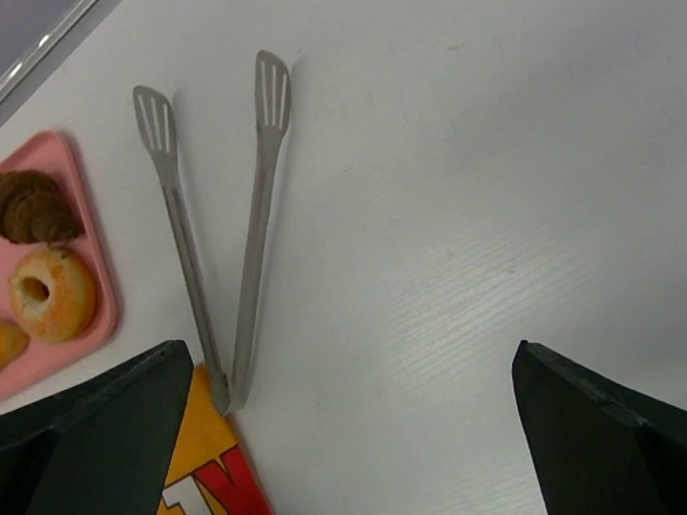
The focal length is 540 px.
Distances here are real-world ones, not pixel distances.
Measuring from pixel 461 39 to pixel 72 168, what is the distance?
1.215ft

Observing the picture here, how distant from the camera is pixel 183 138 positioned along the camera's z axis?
465mm

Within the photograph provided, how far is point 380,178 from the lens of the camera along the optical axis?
0.38 metres

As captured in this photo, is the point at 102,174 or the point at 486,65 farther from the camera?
the point at 102,174

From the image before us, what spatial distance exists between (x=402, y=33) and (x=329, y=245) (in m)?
0.16

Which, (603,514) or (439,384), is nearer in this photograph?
(603,514)

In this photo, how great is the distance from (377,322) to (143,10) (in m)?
0.35

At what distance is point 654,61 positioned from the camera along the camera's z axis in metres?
0.31

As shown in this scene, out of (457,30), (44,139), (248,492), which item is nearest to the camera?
(457,30)

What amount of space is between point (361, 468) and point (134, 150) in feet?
1.10

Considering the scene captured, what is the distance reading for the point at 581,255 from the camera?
32.2cm

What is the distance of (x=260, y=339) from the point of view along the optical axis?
16.47 inches

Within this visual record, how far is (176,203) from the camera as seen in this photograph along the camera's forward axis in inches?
18.18

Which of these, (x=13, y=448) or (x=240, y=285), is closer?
(x=13, y=448)

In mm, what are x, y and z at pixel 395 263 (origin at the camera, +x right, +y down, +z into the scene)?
(36, 4, 374)

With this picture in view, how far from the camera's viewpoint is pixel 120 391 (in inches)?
4.18

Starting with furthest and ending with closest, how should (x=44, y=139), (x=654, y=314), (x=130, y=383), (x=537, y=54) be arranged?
(x=44, y=139)
(x=537, y=54)
(x=654, y=314)
(x=130, y=383)

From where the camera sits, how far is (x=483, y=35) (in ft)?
1.17

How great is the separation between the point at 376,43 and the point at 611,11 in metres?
0.15

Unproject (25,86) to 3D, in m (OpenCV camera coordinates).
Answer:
(-0.329, -0.177, 0.565)

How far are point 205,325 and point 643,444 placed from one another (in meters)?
0.39

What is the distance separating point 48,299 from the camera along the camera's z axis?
476mm

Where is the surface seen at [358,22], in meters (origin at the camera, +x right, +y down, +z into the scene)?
(0.011, -0.170, 0.398)
